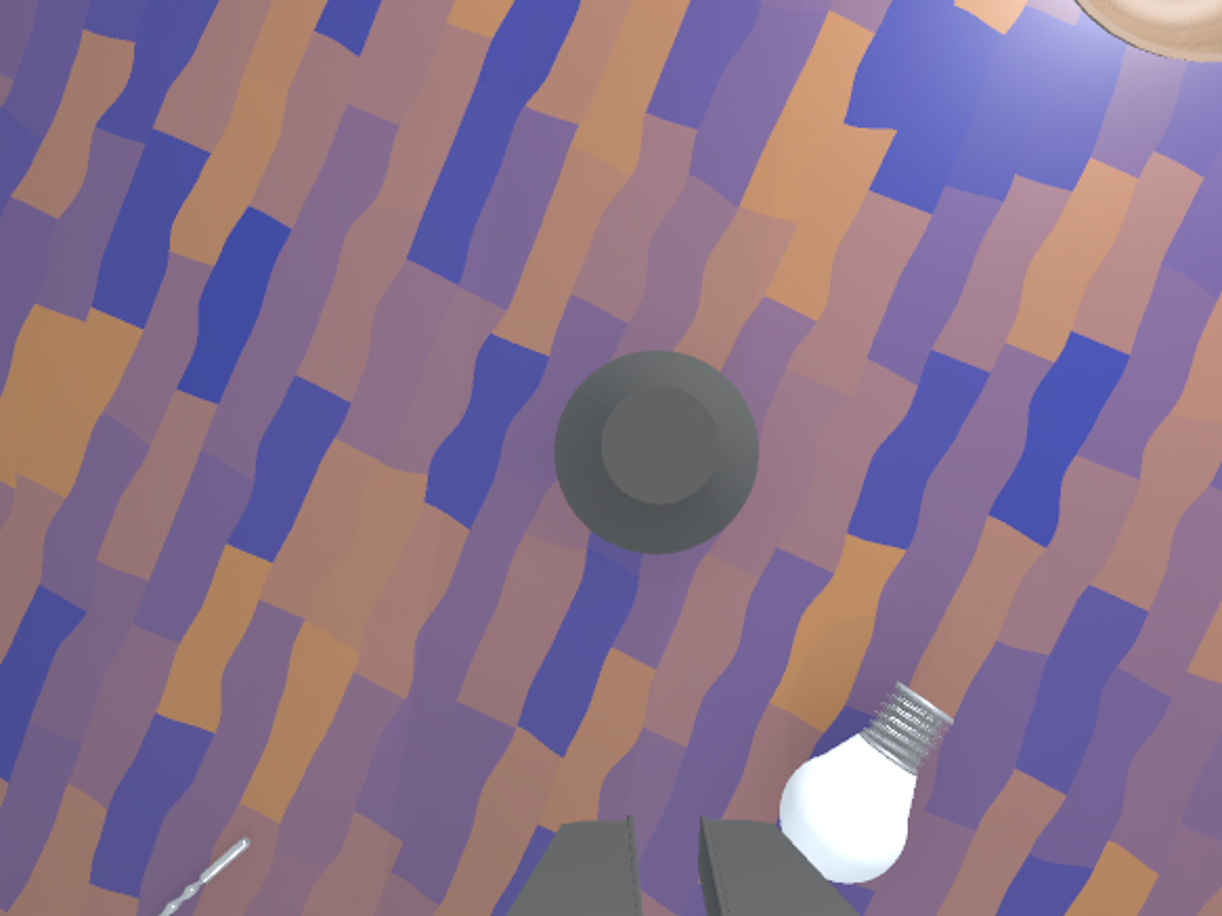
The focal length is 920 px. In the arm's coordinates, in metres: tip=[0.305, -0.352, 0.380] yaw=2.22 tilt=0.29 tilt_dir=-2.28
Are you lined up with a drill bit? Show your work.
Drill bit: pixel (202, 879)
Where the gripper would land: (642, 581)
Offset right in the image: about -0.188 m
Offset up in the image: about -0.127 m
Image right, in the arm's axes = (cos(yaw), sin(yaw)) = (cos(2.22), sin(2.22)) = (-0.605, 0.797)
Image up, in the arm's axes = (-sin(yaw), cos(yaw)) = (-0.797, -0.605)
Move = offset right * image right + offset up * image up = -0.188 * (-0.605, 0.797) + (-0.127) * (-0.797, -0.605) = (0.215, -0.073) m
Goal = tip + move = (0.305, -0.352) + (0.215, -0.073) = (0.520, -0.425) m
Length of the move = sqrt(0.215^2 + (-0.073)^2) = 0.227 m
Lined up (within 0.02 m)? 0.227 >= 0.02, so no
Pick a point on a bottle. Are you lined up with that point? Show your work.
Bottle: pixel (657, 451)
Where the gripper would land: (642, 581)
Offset right in the image: about 0.003 m
Offset up in the image: about 0.049 m
Image right, in the arm's axes = (cos(yaw), sin(yaw)) = (cos(2.22), sin(2.22)) = (-0.605, 0.797)
Image up, in the arm's axes = (-sin(yaw), cos(yaw)) = (-0.797, -0.605)
Move = offset right * image right + offset up * image up = 0.003 * (-0.605, 0.797) + 0.049 * (-0.797, -0.605) = (-0.041, -0.027) m
Goal = tip + move = (0.305, -0.352) + (-0.041, -0.027) = (0.264, -0.379) m
Length of the move = sqrt((-0.041)^2 + (-0.027)^2) = 0.049 m
Lined up (within 0.02 m)? 0.049 >= 0.02, so no
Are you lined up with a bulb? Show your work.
Bulb: pixel (862, 793)
Where the gripper would land: (642, 581)
Offset right in the image: about 0.081 m
Offset up in the image: about -0.074 m
Image right, in the arm's axes = (cos(yaw), sin(yaw)) = (cos(2.22), sin(2.22)) = (-0.605, 0.797)
Image up, in the arm's axes = (-sin(yaw), cos(yaw)) = (-0.797, -0.605)
Move = offset right * image right + offset up * image up = 0.081 * (-0.605, 0.797) + (-0.074) * (-0.797, -0.605) = (0.010, 0.109) m
Goal = tip + move = (0.305, -0.352) + (0.010, 0.109) = (0.315, -0.243) m
Length of the move = sqrt(0.010^2 + 0.109^2) = 0.109 m
Lined up (within 0.02 m)? 0.109 >= 0.02, so no
